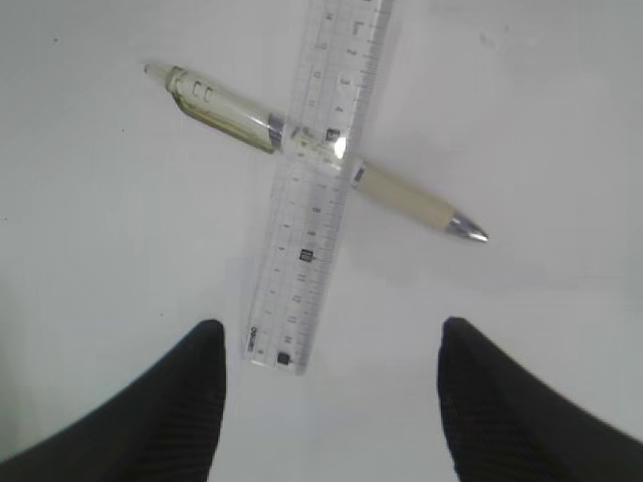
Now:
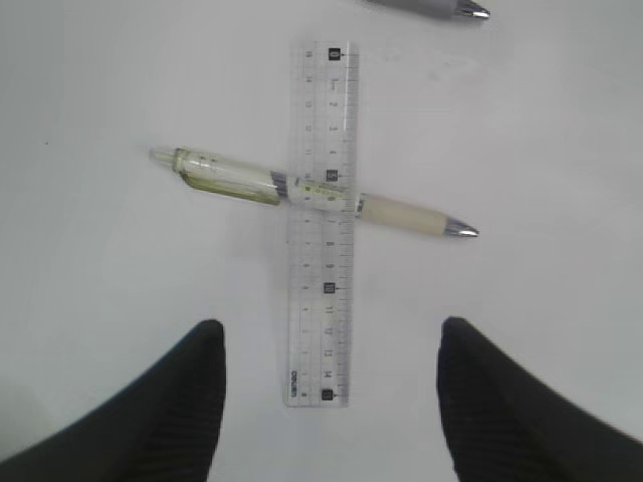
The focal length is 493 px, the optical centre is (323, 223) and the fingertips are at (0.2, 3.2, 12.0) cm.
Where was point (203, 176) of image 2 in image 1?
[196, 103]
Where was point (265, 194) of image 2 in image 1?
[258, 139]
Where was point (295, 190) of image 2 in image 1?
[290, 142]
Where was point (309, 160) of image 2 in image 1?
[311, 112]
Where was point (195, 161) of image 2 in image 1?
[190, 85]
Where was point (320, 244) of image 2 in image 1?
[305, 207]
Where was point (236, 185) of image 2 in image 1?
[229, 121]
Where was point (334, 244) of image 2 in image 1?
[320, 211]
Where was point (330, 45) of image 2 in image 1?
out of view
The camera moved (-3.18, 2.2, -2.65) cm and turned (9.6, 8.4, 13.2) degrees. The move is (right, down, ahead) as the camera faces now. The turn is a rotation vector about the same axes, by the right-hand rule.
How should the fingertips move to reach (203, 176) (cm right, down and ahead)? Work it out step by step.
Same point in image 1: (196, 103)
Lens distortion: small
Corrected for the turn = (196, 103) rotated by (-9.6, -8.4, -13.2) degrees = (104, 225)
Parallax in x = 104 − 203 = -99 px
Pixels from centre = 104 − 323 = -219 px
Depth = (focal length × move right − pixels from centre × move ahead) / parallax = (493 × (-3.18) − (-219) × (-2.65)) / (-99) = (-1567.74 − 580.35) / (-99) = -2148.09 / (-99) = 21.7 cm
Right of the camera = (x − centre x) × depth / focal length = (203 − 323) × 21.7 / 493 = -5.3 cm
Down from the camera = (y − centre y) × depth / focal length = (176 − 223) × 21.7 / 493 = -2.1 cm
From the fingertips = (right, down, depth) − fingertips = (-5.3, -2.1, 21.7) − (0.2, 3.2, 12.0) = (-5.5, -5.3, 9.7) cm
Would closing now pinch that exact spot? no
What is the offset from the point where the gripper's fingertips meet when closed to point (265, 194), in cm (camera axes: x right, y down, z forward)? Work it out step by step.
Same point in image 1: (258, 139)
Lens distortion: small
Corrected for the turn = (258, 139) rotated by (-9.6, -8.4, -13.2) degrees = (176, 246)
Parallax in x = 176 − 265 = -89 px
Pixels from centre = 176 − 323 = -147 px
Depth = (focal length × move right − pixels from centre × move ahead) / parallax = (493 × (-3.18) − (-147) × (-2.65)) / (-89) = (-1567.74 − 389.55) / (-89) = -1957.29 / (-89) = 22.0 cm
Right of the camera = (x − centre x) × depth / focal length = (265 − 323) × 22.0 / 493 = -2.6 cm
Down from the camera = (y − centre y) × depth / focal length = (194 − 223) × 22.0 / 493 = -1.3 cm
From the fingertips = (right, down, depth) − fingertips = (-2.6, -1.3, 22.0) − (0.2, 3.2, 12.0) = (-2.8, -4.5, 10.0) cm
Would closing now pinch that exact spot? no
